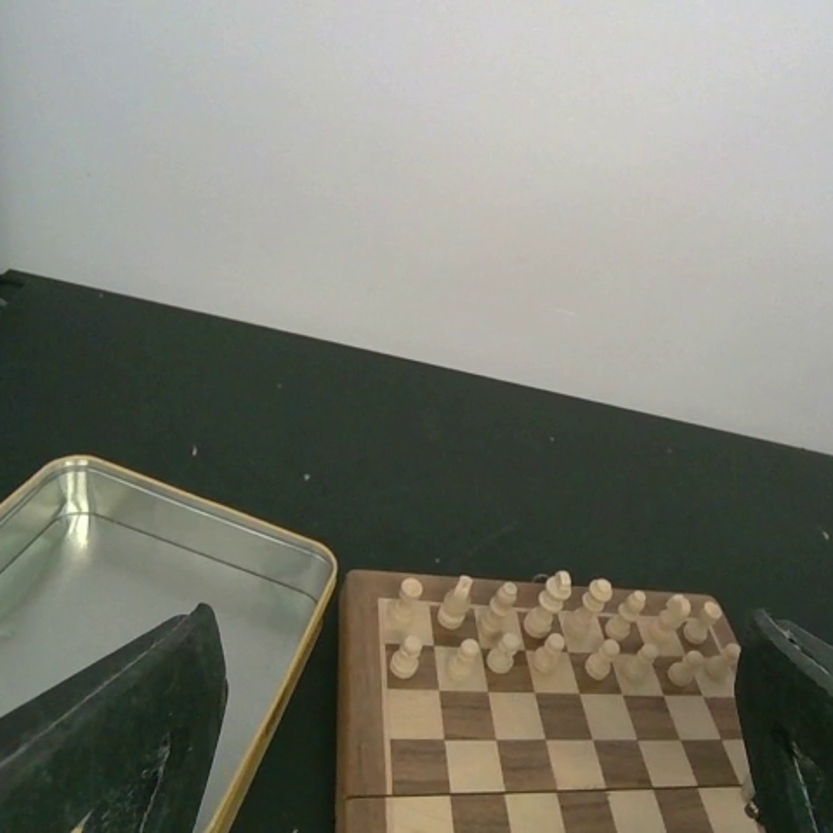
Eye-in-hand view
measured depth of the board: 383mm
the corner square near [413, 715]_width: 31mm
Euclidean the board near [521, 750]–the corner square near [413, 715]: 64mm
